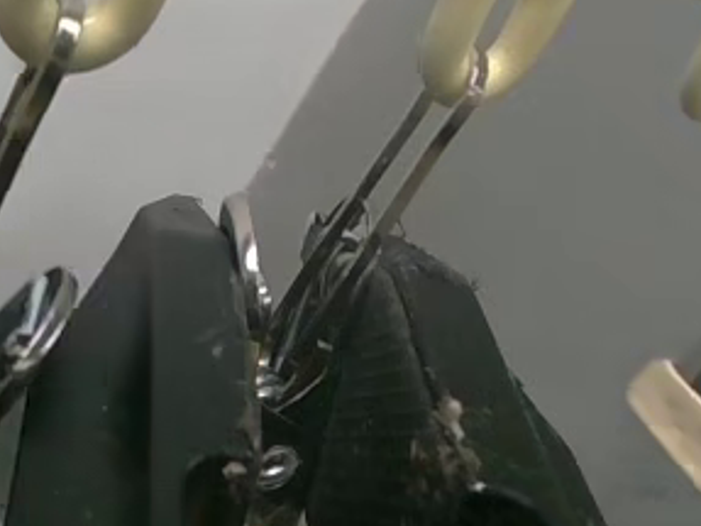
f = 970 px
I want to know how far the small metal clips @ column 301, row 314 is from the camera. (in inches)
That's 3.5 inches.
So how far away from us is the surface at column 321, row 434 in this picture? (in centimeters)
Roughly 8.7 centimeters from the viewpoint.
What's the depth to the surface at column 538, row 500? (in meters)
0.067 meters or so.
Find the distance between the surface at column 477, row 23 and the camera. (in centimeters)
About 9.2 centimeters.
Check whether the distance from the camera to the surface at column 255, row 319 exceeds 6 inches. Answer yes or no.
no
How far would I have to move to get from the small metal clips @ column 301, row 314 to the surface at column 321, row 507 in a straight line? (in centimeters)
Approximately 1.7 centimeters.
